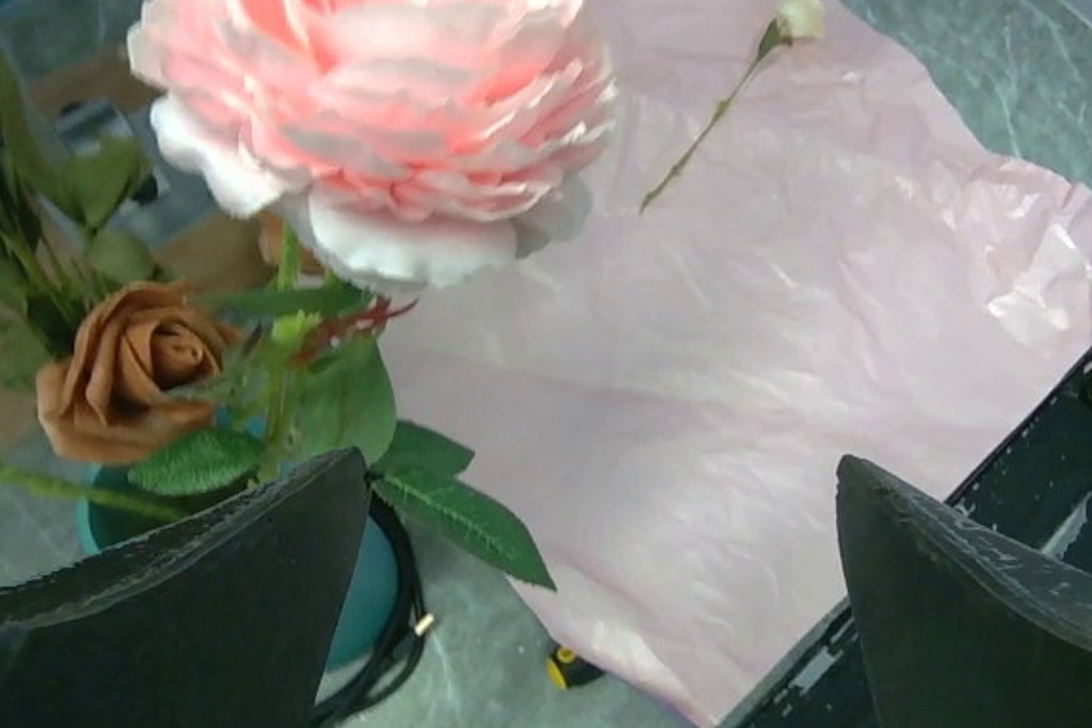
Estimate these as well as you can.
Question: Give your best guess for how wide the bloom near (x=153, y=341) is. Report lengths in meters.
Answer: 0.04 m

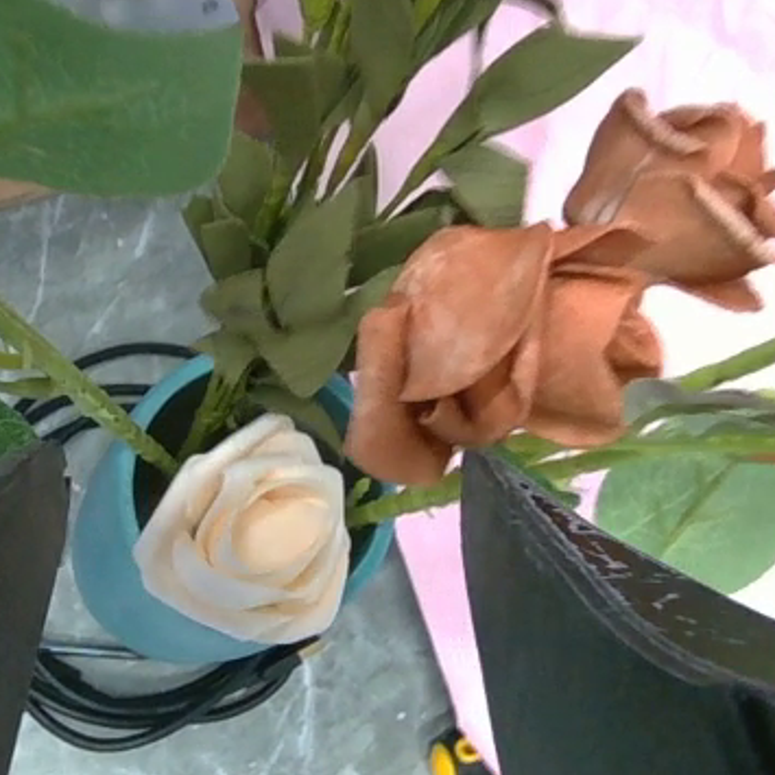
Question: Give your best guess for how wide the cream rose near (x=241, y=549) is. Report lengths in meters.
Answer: 0.04 m

